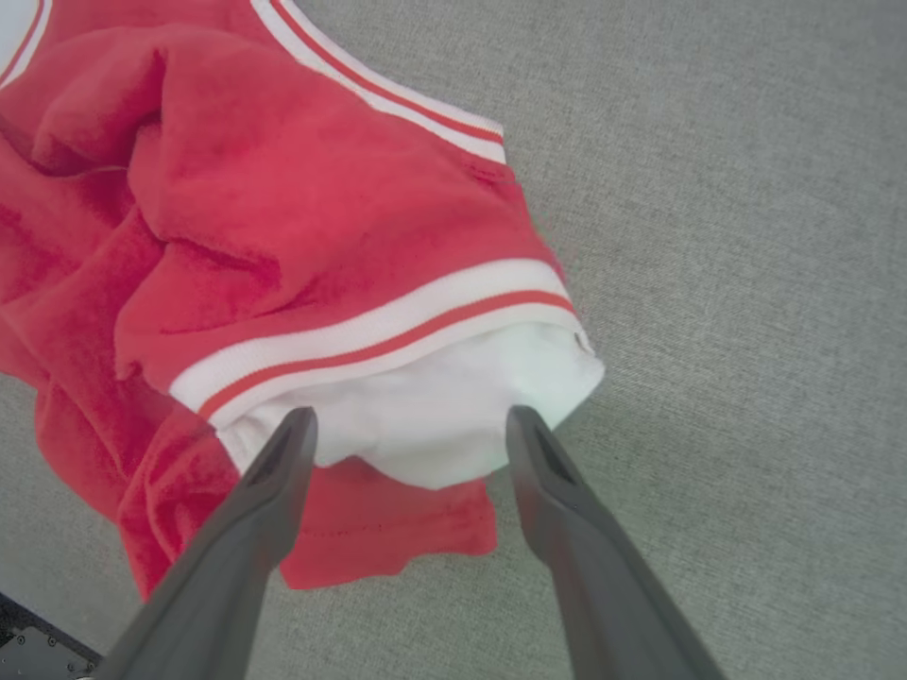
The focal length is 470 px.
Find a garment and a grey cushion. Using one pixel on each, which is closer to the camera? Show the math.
Garment: at (226, 223), depth ≈ 12.7 cm
Grey cushion: at (755, 143), depth ≈ 17.9 cm
Depths: 12.7 < 17.9
Answer: garment
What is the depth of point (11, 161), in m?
0.165
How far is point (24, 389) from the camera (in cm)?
20.3
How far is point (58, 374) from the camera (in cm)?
14.4
